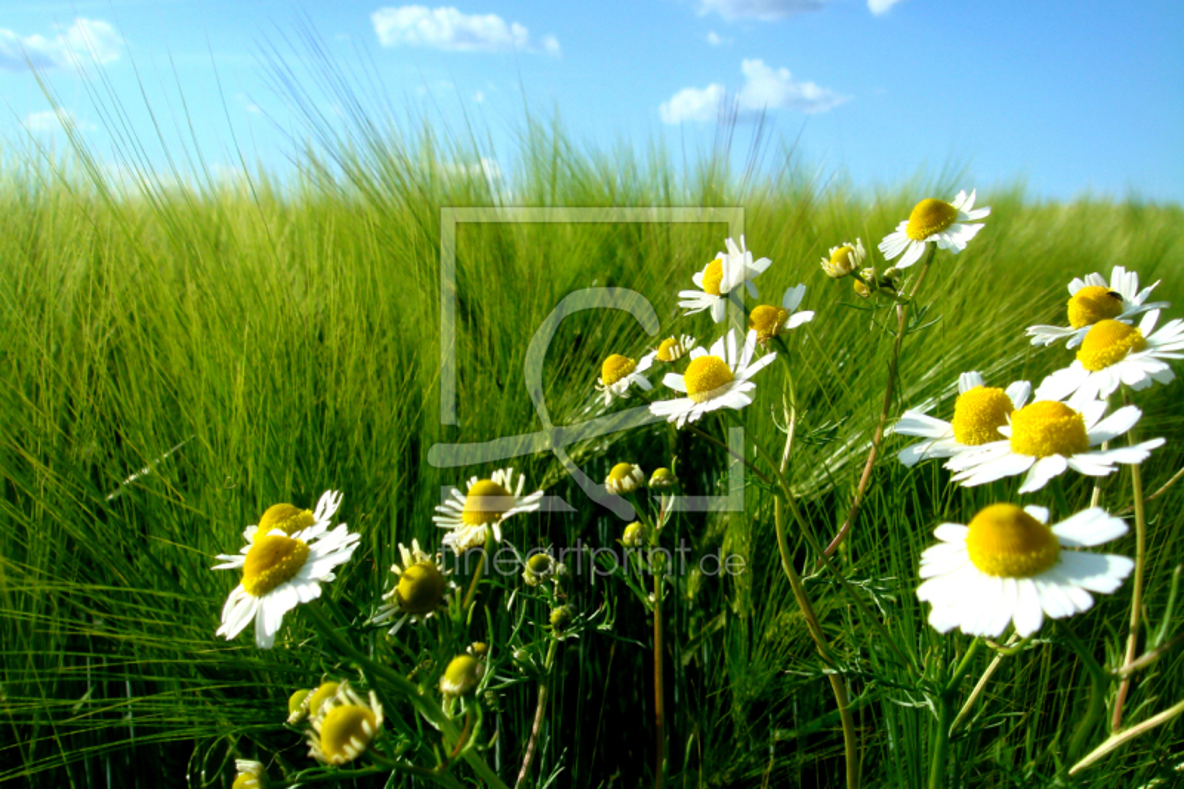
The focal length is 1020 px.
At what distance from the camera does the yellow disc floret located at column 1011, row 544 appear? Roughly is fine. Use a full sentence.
The distance between the lens and the yellow disc floret located at column 1011, row 544 is 4 inches.

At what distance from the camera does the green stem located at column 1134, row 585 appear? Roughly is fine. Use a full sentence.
The distance between the lens and the green stem located at column 1134, row 585 is 5 inches.

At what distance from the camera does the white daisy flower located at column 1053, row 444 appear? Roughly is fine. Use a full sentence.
The distance between the lens and the white daisy flower located at column 1053, row 444 is 5 inches.

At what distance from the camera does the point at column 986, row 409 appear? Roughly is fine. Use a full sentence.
The distance between the lens and the point at column 986, row 409 is 5 inches.

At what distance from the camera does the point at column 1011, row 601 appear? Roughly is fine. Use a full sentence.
The distance between the lens and the point at column 1011, row 601 is 4 inches.

